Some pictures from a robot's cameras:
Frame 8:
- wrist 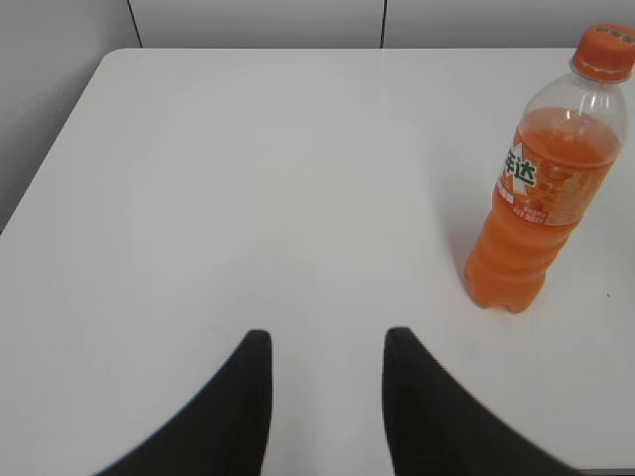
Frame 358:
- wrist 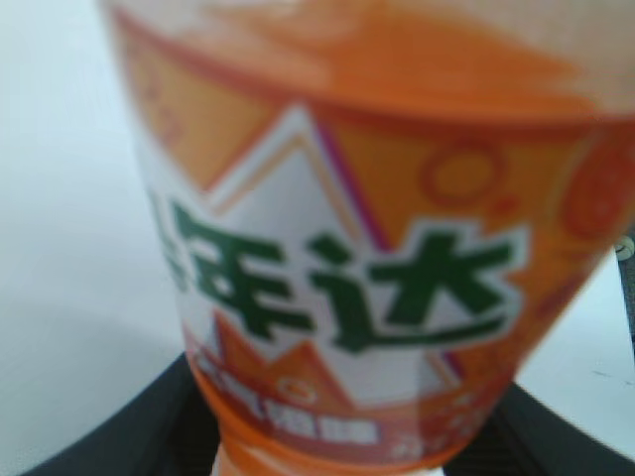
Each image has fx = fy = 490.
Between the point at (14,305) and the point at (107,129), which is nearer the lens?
The point at (14,305)
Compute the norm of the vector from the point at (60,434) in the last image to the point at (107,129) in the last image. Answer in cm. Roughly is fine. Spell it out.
Fifteen centimetres
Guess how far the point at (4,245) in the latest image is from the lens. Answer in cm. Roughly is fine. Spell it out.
Twenty-one centimetres
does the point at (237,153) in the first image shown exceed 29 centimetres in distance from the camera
Yes
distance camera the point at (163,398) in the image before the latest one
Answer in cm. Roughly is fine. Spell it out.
Thirty-six centimetres
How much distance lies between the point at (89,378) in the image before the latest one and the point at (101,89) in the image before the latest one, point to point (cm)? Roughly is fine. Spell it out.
Forty centimetres
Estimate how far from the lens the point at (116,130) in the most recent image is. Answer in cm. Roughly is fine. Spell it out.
Twenty-six centimetres
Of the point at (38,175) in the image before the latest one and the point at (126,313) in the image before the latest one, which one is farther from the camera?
The point at (38,175) in the image before the latest one
